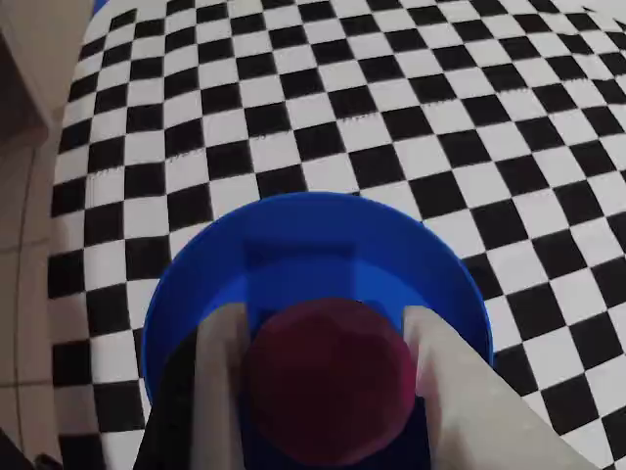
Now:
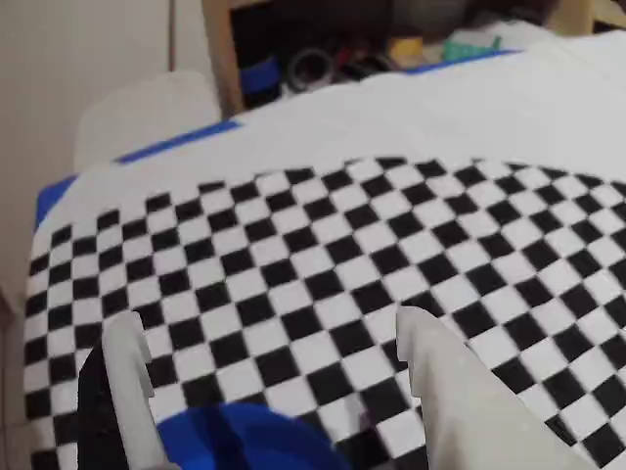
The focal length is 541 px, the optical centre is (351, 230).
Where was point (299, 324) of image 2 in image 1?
[401, 124]
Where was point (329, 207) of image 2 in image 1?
[436, 13]
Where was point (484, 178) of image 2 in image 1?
[595, 24]
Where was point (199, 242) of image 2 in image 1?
[287, 28]
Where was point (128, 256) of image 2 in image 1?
[201, 37]
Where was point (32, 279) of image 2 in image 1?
[81, 65]
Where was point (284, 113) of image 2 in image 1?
out of view
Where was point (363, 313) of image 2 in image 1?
[472, 124]
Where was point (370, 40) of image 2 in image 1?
out of view
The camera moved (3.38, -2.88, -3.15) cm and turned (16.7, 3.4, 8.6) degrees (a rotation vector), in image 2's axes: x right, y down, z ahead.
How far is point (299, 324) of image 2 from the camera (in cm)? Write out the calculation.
In image 1: (401, 124)
Lens distortion: small
Without the rotation = (401, 124) rotated by (-16.7, -3.4, -8.6) degrees = (364, 279)
Shift in x = 364 - 299 = 65 px
Pixels from centre = 364 - 351 = 13 px
Depth = (focal length × move right - pixels from centre × move ahead) / shift = (541 × 3.38 - 13 × (-3.15)) / 65 = (1828.58 - (-40.95)) / 65 = 1869.53 / 65 = 28.8 cm
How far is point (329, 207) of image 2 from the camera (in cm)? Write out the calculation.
In image 1: (436, 13)
Lens distortion: too large to triangulate
Estimated depth ≈ 35.3 cm
